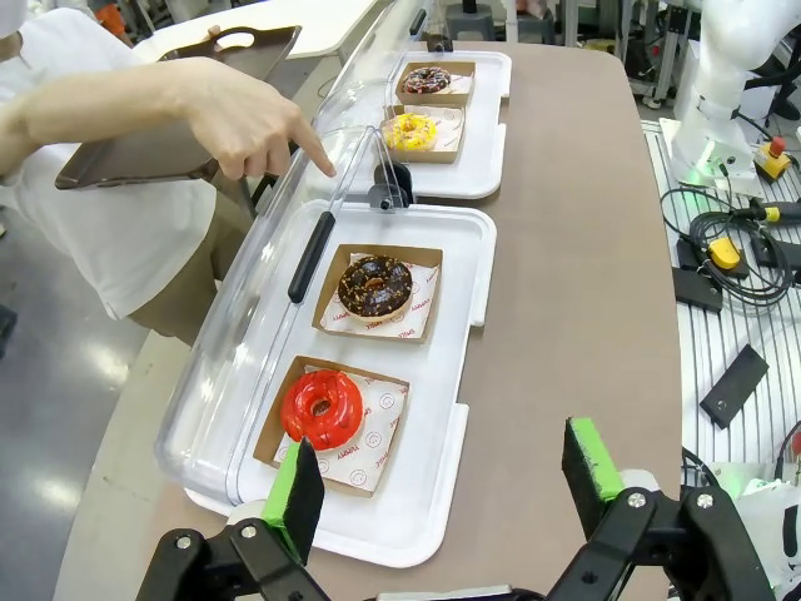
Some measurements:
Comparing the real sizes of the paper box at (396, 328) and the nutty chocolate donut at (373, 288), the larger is the paper box.
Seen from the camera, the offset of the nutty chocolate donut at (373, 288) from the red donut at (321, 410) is 5.4 centimetres right, 13.5 centimetres up and 6.9 centimetres forward.
